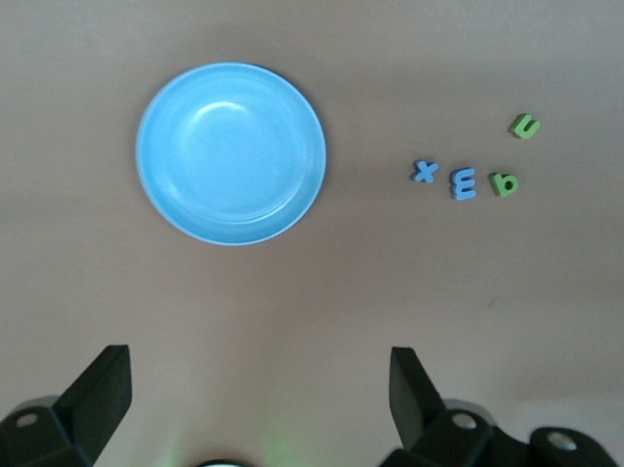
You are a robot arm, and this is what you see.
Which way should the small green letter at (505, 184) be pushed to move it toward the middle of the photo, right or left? Left.
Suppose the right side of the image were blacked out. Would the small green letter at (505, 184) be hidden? Yes.
